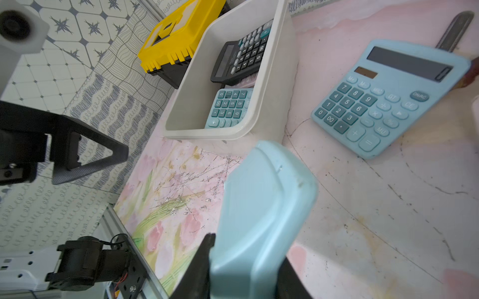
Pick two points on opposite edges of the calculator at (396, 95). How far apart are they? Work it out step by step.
True span ≈ 12.1 cm
Edge pixels: (358, 60), (420, 116)
Span in the image = √((420 - 358)² + (116 - 60)²) = 84 px
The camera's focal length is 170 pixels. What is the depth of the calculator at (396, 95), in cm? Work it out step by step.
Distance = focal length × true span / span in the image = 170 × 12.1 / 84 = 24.5 cm
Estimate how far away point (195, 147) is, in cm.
49.1
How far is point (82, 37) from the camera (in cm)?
55.3
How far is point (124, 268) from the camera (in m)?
0.42
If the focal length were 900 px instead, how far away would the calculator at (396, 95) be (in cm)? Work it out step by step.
Distance = focal length × true span / span in the image = 900 × 12.1 / 84 = 129.6 cm
